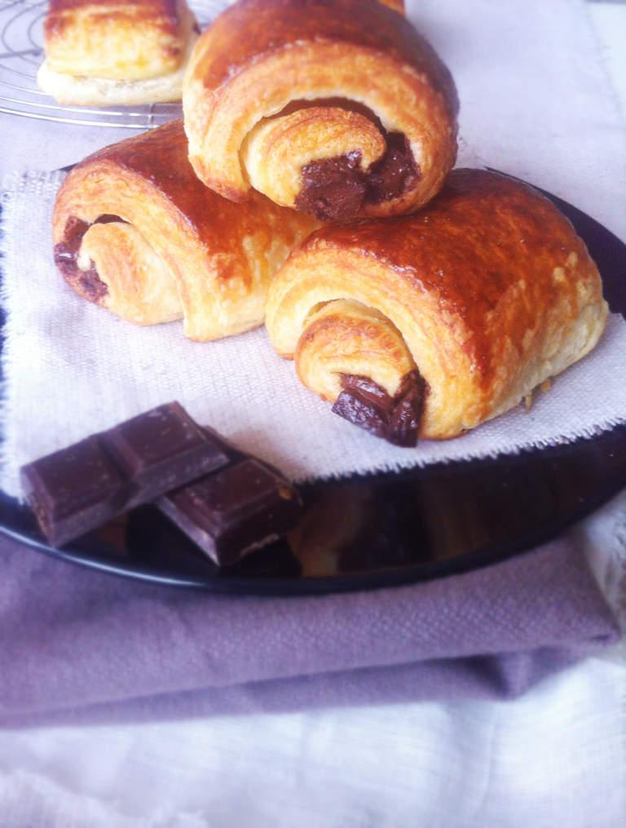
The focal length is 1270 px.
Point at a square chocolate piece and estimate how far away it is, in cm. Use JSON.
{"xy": [234, 509], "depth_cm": 32.2}
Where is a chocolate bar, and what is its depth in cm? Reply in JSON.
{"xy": [119, 471], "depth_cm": 32.9}
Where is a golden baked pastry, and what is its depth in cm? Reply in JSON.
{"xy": [439, 309], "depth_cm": 35.6}
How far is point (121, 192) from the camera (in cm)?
39.6
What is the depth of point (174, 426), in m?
0.34
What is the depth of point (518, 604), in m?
0.33
